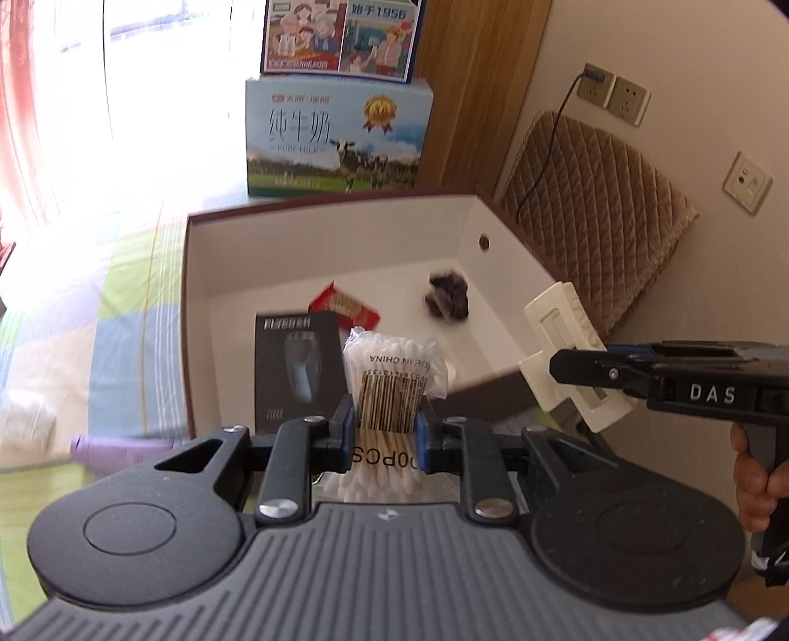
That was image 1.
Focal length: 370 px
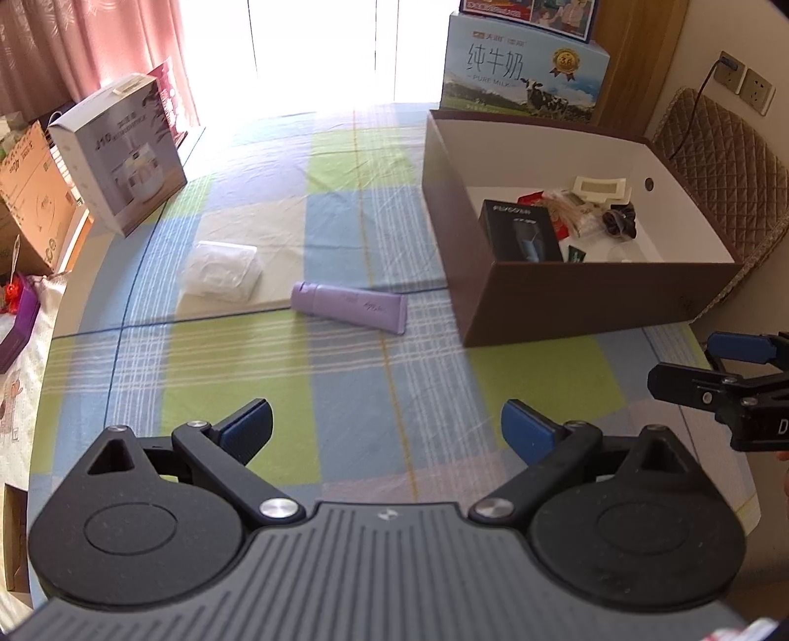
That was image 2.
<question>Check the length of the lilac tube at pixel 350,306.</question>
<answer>I'd put the lilac tube at pixel 350,306 at 11.4 centimeters.</answer>
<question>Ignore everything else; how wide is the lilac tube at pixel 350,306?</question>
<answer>My estimate is 3.4 centimeters.</answer>
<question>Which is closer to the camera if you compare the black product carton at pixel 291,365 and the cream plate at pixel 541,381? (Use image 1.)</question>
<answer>The cream plate, by the look of it.</answer>
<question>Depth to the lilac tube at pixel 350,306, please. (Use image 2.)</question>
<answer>Roughly 34.8 centimeters from the viewpoint.</answer>
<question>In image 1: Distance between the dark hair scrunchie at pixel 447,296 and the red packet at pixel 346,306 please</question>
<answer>My estimate is 11.5 centimeters.</answer>
